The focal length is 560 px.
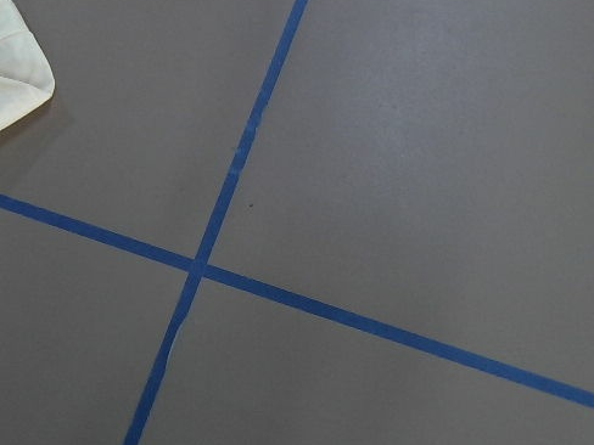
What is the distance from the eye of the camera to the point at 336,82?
1.471 feet

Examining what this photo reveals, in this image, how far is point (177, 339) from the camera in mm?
395

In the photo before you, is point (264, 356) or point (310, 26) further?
point (310, 26)

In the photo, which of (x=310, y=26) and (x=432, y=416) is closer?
(x=432, y=416)

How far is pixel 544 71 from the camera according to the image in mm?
459

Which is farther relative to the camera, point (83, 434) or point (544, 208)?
point (544, 208)

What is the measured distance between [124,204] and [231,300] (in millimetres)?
109

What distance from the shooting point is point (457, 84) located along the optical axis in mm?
453

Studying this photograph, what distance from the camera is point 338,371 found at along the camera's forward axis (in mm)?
396

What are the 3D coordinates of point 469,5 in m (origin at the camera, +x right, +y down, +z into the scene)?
(0.144, -0.182, 0.470)

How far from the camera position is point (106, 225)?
0.41 metres

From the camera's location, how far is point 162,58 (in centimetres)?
44.7

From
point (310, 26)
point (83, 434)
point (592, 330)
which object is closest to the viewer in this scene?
point (83, 434)

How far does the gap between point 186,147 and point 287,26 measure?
13.3 centimetres

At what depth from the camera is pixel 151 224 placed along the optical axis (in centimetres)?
41.4

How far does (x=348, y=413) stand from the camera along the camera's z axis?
1.278 feet

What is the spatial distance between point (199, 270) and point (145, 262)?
40 millimetres

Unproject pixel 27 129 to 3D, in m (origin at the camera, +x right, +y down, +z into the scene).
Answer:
(-0.211, -0.073, 0.429)

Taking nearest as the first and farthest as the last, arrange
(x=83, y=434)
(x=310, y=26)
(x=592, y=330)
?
(x=83, y=434), (x=592, y=330), (x=310, y=26)

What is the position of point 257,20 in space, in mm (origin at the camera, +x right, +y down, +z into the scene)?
(-33, -167, 459)

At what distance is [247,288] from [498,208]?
0.647ft

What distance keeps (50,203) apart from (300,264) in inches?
7.57

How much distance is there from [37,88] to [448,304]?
349 millimetres
